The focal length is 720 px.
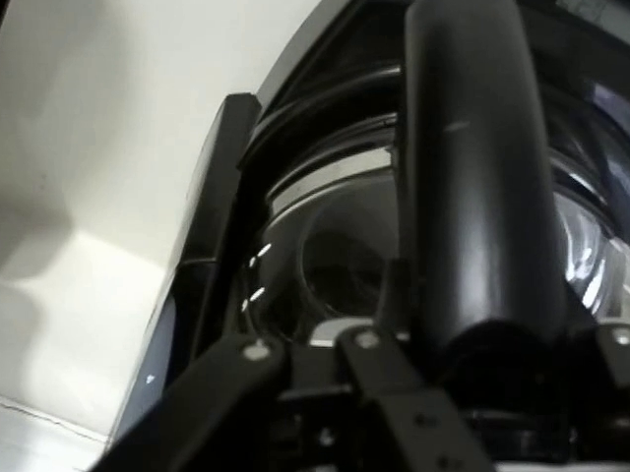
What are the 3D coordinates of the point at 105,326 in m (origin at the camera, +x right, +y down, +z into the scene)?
(-0.102, 0.044, 0.357)

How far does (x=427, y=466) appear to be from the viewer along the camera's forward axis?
0.288 ft

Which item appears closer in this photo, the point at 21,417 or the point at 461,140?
the point at 461,140

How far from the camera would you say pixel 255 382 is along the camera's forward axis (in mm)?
114

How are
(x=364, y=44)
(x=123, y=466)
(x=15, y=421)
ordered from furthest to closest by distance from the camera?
1. (x=15, y=421)
2. (x=364, y=44)
3. (x=123, y=466)

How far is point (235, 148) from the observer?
0.285 metres

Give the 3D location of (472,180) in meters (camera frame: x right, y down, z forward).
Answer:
(0.031, -0.011, 0.141)

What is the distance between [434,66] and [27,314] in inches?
9.94

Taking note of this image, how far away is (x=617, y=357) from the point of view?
0.123 meters

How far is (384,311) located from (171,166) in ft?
0.735

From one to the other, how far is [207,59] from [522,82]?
174 millimetres

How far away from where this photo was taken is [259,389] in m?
0.112

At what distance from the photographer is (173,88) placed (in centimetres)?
31.2

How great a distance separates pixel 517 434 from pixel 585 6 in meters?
0.155

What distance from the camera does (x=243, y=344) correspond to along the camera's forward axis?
0.401 feet

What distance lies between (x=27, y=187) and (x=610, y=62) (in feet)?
0.892

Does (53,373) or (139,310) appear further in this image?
(139,310)

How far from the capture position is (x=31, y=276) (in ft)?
1.150

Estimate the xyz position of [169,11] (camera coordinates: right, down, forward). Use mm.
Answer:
(-57, -89, 286)

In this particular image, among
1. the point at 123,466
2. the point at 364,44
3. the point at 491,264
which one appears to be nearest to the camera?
the point at 123,466

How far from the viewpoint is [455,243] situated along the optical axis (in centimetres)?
13.6

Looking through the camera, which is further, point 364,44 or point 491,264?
point 364,44

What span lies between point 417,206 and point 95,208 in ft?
0.847
